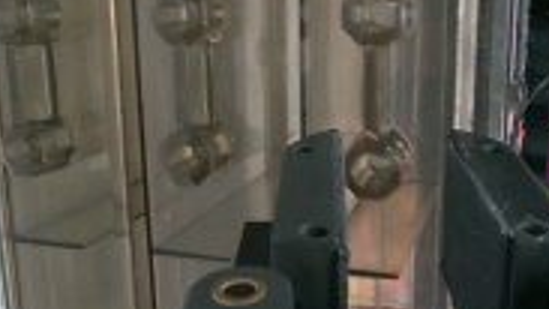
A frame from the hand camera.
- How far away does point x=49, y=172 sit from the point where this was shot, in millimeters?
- About 142 mm
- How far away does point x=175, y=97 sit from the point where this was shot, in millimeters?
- About 126 mm
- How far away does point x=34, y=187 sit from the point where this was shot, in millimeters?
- About 143 mm
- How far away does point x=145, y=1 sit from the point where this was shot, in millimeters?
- About 124 mm
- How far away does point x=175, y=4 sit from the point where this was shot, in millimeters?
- About 119 mm
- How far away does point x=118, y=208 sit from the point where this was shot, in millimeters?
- About 138 mm
